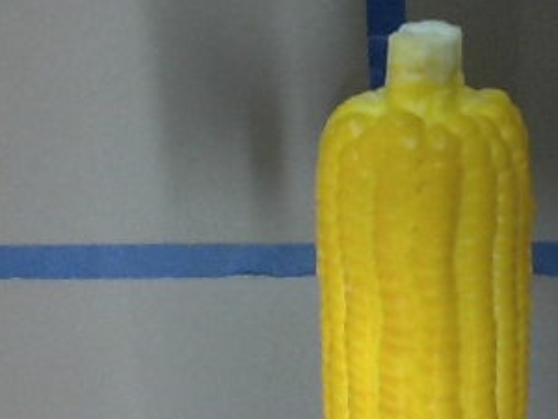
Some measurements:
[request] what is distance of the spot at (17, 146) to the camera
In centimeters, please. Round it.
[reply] roughly 22 cm
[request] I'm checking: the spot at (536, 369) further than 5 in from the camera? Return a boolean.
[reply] true
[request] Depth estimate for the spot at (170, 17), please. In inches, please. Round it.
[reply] roughly 8 in
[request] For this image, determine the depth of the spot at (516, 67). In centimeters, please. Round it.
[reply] roughly 19 cm
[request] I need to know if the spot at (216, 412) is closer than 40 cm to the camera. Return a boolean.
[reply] true
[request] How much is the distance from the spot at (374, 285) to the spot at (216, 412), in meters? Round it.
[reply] roughly 0.08 m
